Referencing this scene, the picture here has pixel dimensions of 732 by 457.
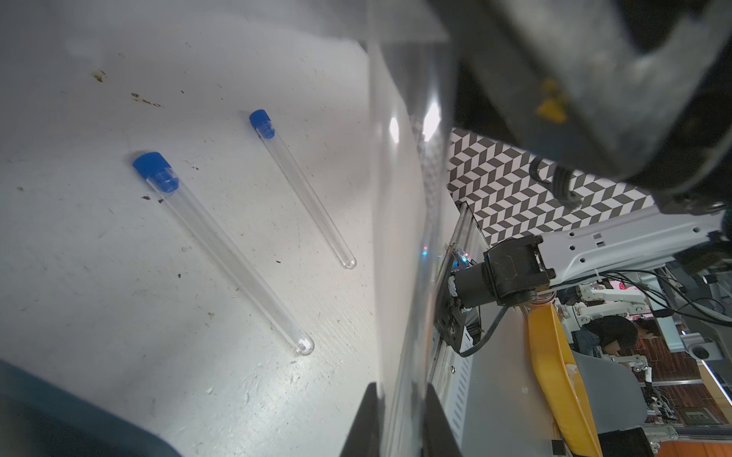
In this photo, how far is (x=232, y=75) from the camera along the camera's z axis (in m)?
0.237

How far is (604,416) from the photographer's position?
0.889m

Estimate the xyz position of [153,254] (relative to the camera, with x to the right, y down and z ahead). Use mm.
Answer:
(-138, 7, 152)

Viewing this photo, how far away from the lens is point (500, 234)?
2.306ft

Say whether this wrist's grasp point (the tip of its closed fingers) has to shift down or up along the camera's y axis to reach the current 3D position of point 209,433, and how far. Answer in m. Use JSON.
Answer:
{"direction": "down", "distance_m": 0.052}

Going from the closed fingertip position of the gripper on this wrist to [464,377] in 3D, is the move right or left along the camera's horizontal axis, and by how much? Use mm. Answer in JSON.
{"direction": "right", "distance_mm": 119}

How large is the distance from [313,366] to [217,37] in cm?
29.2

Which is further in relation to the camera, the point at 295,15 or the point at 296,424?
the point at 295,15

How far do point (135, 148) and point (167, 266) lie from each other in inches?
2.95

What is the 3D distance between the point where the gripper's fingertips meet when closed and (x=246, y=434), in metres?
0.123

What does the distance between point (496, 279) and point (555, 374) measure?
367 mm

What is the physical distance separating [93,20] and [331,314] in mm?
253

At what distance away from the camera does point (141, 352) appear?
135mm

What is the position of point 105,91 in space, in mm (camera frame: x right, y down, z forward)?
(-174, -88, 160)

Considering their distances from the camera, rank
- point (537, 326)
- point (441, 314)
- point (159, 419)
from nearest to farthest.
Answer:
point (159, 419) < point (441, 314) < point (537, 326)

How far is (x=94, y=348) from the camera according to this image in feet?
0.405

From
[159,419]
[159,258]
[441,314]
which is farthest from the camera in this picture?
[441,314]

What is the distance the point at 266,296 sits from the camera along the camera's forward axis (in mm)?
196

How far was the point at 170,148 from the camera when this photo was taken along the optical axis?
177 mm

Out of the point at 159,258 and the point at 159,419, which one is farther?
the point at 159,258

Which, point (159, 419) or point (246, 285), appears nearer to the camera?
point (159, 419)

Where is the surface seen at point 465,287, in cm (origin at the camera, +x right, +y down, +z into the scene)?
(12.7, 6.7, 39.8)

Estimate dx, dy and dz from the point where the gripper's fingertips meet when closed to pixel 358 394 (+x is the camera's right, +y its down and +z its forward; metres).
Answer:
(-0.024, 0.079, 0.137)

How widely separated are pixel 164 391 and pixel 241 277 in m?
0.072

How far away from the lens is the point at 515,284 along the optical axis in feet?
1.103

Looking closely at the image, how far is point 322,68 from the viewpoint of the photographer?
361 millimetres

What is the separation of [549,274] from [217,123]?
1.256 ft
